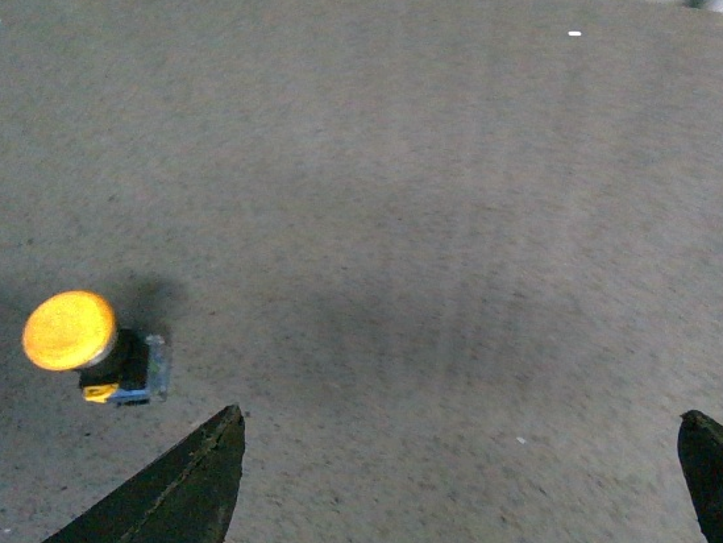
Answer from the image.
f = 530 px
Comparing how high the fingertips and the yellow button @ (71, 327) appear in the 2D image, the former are lower.
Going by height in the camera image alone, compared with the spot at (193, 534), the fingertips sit higher.
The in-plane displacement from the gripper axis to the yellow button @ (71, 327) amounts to 16.1cm left and 5.3cm down.
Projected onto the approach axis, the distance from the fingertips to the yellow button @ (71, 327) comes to 11.7cm.
